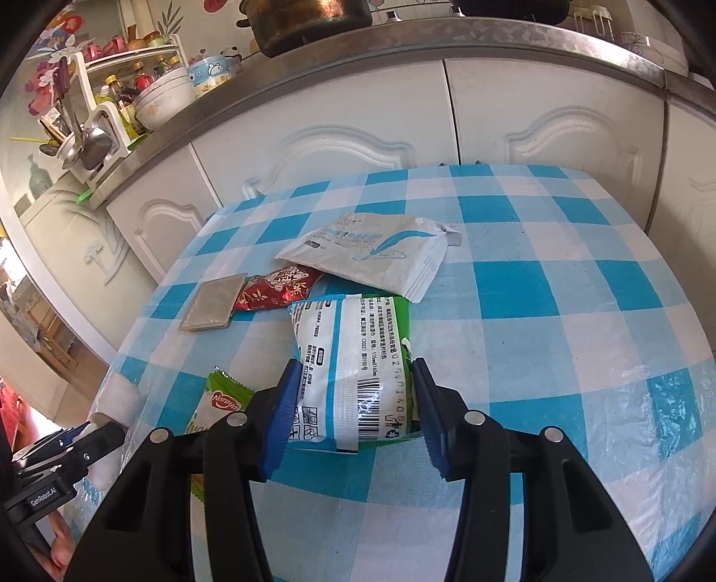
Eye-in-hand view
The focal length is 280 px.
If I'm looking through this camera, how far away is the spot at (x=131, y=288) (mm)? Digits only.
634

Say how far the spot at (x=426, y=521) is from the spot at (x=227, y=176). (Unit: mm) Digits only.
508

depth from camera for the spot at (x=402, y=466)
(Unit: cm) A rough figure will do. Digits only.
11

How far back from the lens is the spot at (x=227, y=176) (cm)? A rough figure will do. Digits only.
40

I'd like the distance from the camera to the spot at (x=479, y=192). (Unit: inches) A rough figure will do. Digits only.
11

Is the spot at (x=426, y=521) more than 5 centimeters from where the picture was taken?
Yes

